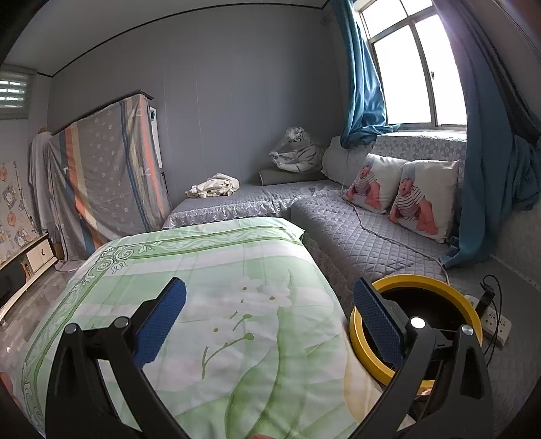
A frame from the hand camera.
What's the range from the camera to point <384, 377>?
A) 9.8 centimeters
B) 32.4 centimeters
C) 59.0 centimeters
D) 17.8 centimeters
D
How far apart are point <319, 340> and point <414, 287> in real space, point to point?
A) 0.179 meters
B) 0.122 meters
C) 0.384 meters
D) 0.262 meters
D
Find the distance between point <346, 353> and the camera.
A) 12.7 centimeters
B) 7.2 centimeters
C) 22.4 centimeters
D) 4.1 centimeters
C
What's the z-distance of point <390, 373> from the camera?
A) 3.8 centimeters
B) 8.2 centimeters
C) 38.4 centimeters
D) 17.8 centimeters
D
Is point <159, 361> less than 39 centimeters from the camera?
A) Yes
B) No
A
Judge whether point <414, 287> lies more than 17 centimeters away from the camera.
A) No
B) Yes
B
